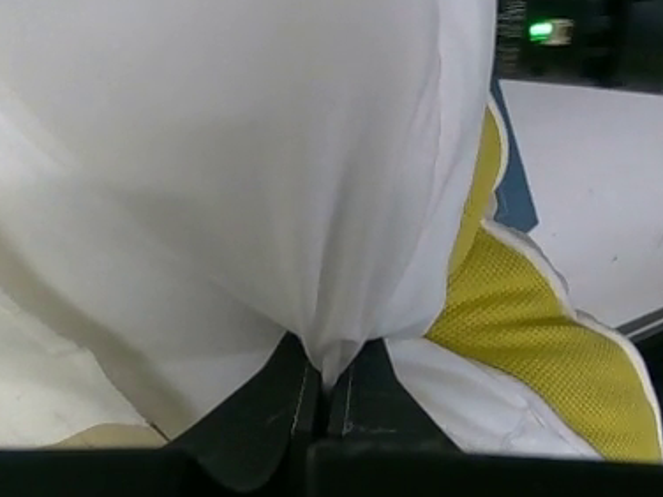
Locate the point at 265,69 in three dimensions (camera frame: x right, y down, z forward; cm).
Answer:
(-1.8, -4.8, 18.7)

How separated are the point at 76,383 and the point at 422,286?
6.62 inches

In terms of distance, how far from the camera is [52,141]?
0.220m

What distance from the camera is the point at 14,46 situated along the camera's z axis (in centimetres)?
21.7

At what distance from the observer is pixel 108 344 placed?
0.251 metres

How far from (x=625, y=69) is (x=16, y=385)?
0.791 ft

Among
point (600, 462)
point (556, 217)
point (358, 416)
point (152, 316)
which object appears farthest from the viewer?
point (556, 217)

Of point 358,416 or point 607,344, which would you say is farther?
point 607,344

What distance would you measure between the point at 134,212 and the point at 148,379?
6.6cm

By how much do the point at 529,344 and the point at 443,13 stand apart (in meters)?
0.087

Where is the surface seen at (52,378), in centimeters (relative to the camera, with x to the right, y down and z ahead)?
(-10.6, 4.9, 26.7)

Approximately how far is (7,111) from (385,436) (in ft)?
0.623

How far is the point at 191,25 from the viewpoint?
19.5cm

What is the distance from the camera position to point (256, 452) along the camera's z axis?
0.077 meters

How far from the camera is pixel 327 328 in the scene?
0.132m

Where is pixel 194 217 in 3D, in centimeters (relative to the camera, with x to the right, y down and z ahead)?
(-4.0, -0.9, 20.6)

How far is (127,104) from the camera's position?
0.206 metres

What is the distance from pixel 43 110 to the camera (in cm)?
21.9

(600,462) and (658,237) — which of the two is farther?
(658,237)

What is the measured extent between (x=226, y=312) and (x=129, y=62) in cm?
8.1

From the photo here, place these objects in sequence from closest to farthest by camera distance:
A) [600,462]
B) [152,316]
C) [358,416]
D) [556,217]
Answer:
[600,462], [358,416], [152,316], [556,217]

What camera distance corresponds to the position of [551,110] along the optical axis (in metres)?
0.436

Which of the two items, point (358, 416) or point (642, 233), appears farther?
point (642, 233)
